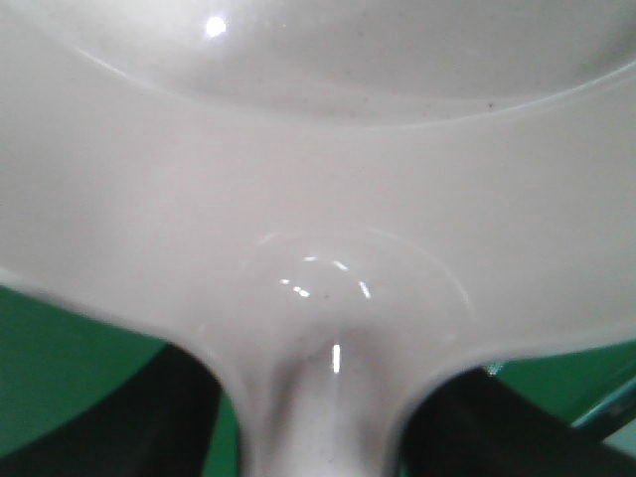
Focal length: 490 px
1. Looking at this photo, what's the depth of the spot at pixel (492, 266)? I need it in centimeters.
10.5 centimeters
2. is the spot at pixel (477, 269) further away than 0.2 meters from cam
no
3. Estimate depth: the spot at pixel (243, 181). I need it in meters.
0.118 meters
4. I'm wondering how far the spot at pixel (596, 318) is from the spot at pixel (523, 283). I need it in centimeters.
3.1 centimeters
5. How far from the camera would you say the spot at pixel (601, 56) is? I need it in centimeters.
11.1 centimeters
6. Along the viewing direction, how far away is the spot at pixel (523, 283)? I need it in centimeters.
10.2 centimeters
